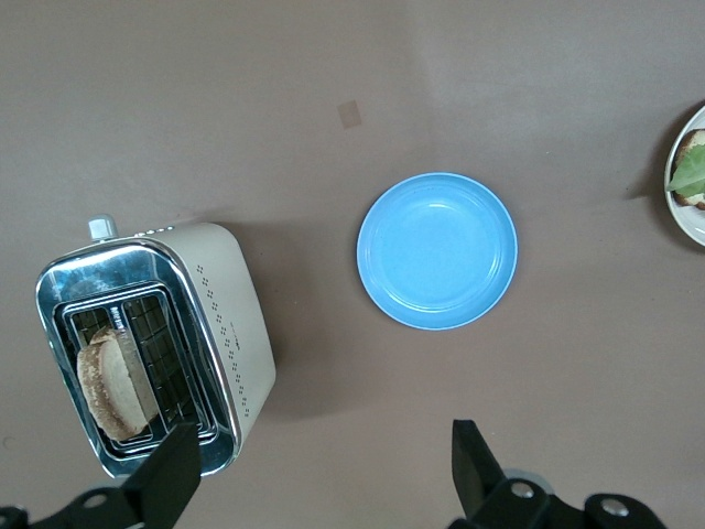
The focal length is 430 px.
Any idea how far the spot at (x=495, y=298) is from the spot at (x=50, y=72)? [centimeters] About 63.0cm apart.
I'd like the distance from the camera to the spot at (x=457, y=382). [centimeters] The depth is 59.1cm.
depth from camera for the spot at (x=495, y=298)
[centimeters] It's about 55.0cm away.
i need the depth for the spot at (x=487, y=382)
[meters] 0.589m.
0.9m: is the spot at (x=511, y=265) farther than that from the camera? No.
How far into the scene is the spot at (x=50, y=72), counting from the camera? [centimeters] 53.0cm or so.
